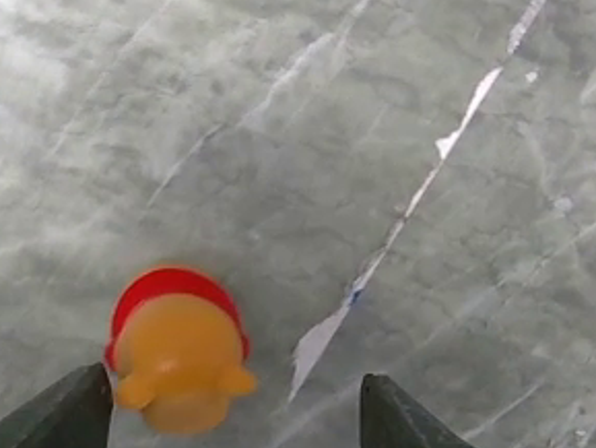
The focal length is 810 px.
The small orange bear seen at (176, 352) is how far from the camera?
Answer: 141 mm
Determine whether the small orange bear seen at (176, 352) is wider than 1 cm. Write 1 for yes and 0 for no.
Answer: 1
